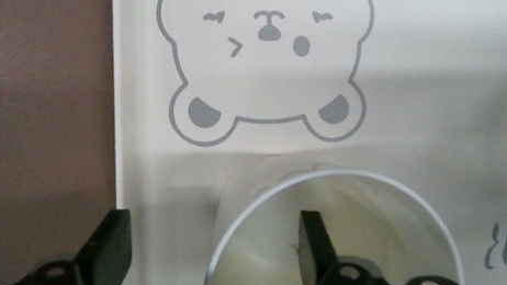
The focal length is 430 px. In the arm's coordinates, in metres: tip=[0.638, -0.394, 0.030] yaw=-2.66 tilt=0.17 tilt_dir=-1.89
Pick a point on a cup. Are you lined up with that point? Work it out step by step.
Cup: at (380, 221)
Going straight down, the gripper lands at: (211, 230)
Gap right in the picture: about 0.075 m
Gap up in the picture: about -0.001 m
Picture right, in the arm's axes = (cos(yaw), sin(yaw)) = (cos(-2.66), sin(-2.66)) = (-0.886, -0.463)
Picture up, in the arm's axes = (-sin(yaw), cos(yaw)) = (0.463, -0.886)
Move = gap right * picture right + gap up * picture up = 0.075 * (-0.886, -0.463) + (-0.001) * (0.463, -0.886) = (-0.067, -0.034) m
New position = tip + move = (0.638, -0.394) + (-0.067, -0.034) = (0.571, -0.428) m
Length of the move = sqrt((-0.067)^2 + (-0.034)^2) = 0.075 m
Lined up (within 0.02 m)? 0.075 >= 0.02, so no
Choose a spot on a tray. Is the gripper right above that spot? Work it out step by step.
Tray: at (402, 50)
Going straight down, the gripper lands at: (211, 230)
Gap right in the picture: about 0.097 m
Gap up in the picture: about 0.077 m
Picture right, in the arm's axes = (cos(yaw), sin(yaw)) = (cos(-2.66), sin(-2.66)) = (-0.886, -0.463)
Picture up, in the arm's axes = (-sin(yaw), cos(yaw)) = (0.463, -0.886)
Move = gap right * picture right + gap up * picture up = 0.097 * (-0.886, -0.463) + 0.077 * (0.463, -0.886) = (-0.050, -0.113) m
New position = tip + move = (0.638, -0.394) + (-0.050, -0.113) = (0.588, -0.507) m
Length of the move = sqrt((-0.050)^2 + (-0.113)^2) = 0.124 m
Lined up (within 0.02 m)? 0.124 >= 0.02, so no
